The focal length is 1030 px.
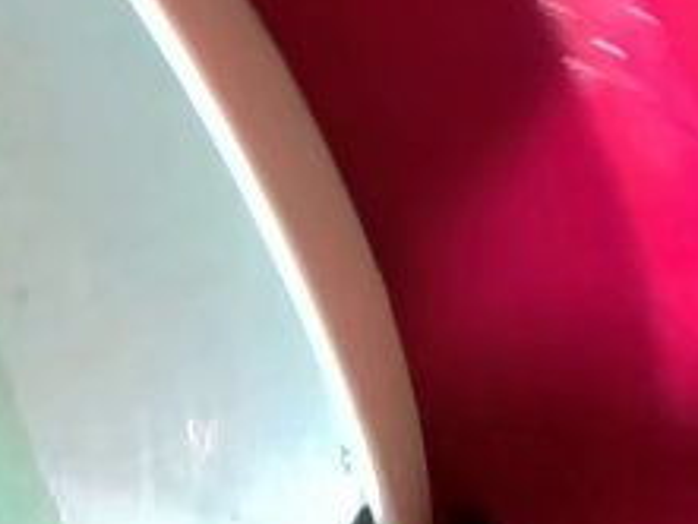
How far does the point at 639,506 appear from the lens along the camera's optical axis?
9.0cm

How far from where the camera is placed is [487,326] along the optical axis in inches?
3.57

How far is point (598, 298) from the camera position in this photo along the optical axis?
84 mm

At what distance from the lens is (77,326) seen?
0.11 m

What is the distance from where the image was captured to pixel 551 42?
7.8 centimetres

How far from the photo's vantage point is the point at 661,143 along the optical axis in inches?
3.02

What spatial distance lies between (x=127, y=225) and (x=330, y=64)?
28 mm

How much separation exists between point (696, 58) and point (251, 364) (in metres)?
0.05

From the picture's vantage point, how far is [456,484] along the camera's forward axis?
0.10 m

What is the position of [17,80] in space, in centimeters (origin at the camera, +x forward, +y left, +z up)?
(10.2, 3.3, 1.8)

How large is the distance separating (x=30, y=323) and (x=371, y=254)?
0.140 ft

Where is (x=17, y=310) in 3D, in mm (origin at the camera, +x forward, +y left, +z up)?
(115, 36, -5)

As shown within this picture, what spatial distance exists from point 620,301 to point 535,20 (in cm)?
2.4

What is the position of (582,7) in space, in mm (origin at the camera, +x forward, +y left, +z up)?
(76, -18, 19)

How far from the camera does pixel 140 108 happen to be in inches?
3.80

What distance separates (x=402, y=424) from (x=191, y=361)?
2.4 cm

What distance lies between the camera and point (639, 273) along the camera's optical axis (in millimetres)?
82
